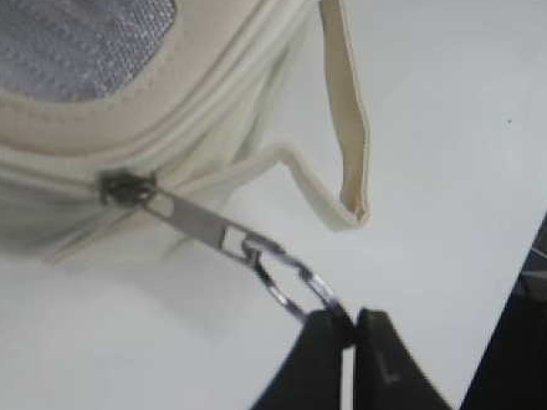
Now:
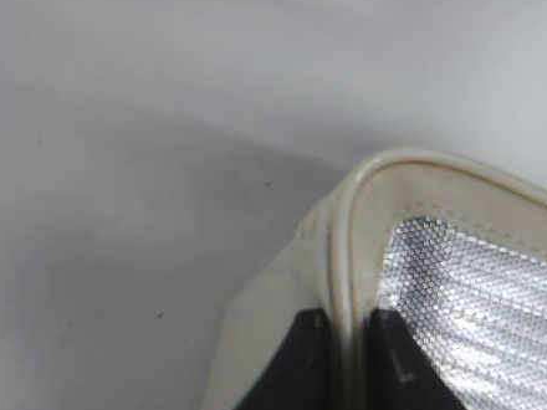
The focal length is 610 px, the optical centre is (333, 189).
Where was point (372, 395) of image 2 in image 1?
on the gripper
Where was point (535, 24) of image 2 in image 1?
out of view
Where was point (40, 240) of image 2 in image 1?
out of view
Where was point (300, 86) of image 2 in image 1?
out of view
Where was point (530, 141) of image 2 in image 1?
out of view
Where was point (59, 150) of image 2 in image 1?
out of view
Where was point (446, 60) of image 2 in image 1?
out of view
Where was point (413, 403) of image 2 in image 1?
on the gripper
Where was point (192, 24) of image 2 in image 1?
out of view
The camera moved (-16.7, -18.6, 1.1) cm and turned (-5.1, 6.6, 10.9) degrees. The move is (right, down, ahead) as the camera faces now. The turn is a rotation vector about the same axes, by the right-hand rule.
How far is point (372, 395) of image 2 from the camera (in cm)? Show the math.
Same point in image 1: it moves with the camera, so can't triangulate
Depth by eye ≈ 10.1 cm
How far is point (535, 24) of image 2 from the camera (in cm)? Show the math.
Same point in image 1: out of view, so can't triangulate
Depth by eye ≈ 32.2 cm
